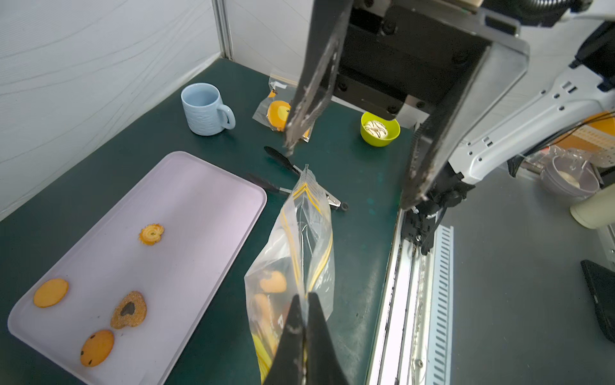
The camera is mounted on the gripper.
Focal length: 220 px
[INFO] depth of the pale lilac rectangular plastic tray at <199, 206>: 46.7 cm
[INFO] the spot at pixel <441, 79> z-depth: 12.7 cm
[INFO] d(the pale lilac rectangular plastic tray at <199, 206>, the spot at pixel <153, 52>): 42.2 cm
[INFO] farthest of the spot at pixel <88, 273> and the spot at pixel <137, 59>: The spot at pixel <137, 59>
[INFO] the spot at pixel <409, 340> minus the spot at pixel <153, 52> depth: -18.6 cm
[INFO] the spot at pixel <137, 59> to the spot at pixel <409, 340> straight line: 83.6 cm
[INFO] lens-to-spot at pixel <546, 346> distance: 40.5 cm
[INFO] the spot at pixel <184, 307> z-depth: 36.9 cm
